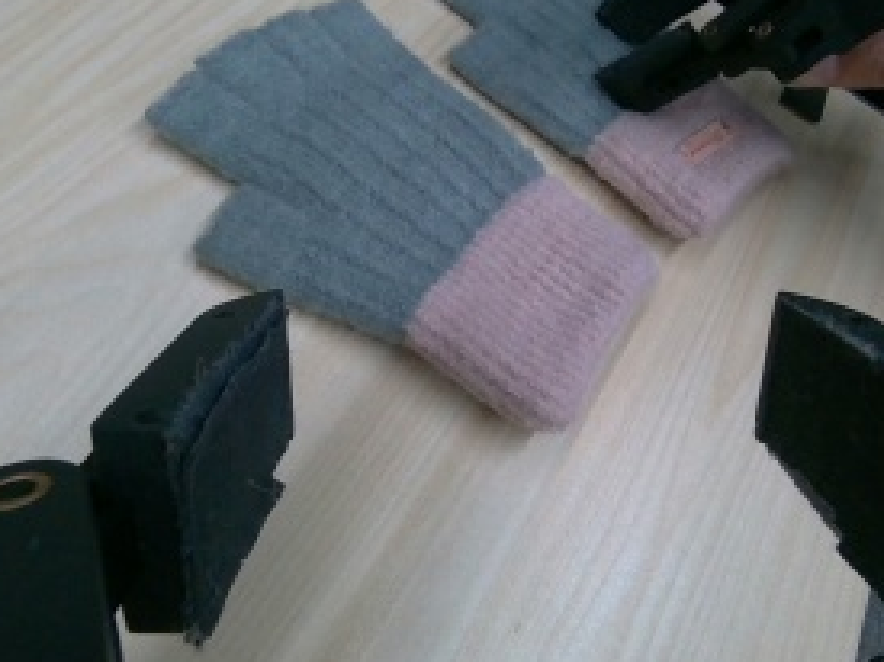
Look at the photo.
I'm curious how long the glove at (396,216) is. Give it in cm. Round it. Number only.
16

I want to know how far the glove at (396,216) is from the camera. Give it in cm. Round it. Number only.
21

